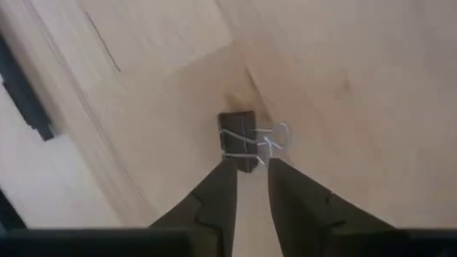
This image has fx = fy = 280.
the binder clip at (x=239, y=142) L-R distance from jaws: left 0.6 cm
